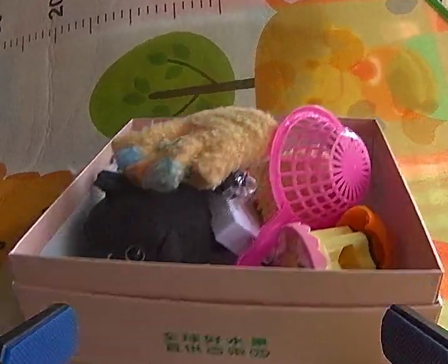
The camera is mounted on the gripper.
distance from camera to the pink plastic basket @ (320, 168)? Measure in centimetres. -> 26.3 cm
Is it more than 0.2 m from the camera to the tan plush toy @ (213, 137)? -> Yes
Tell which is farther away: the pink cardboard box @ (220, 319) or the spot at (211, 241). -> The spot at (211, 241)
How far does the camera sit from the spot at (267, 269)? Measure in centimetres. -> 18.4 cm
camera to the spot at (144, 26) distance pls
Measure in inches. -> 19.6 in
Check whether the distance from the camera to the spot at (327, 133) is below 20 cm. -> No
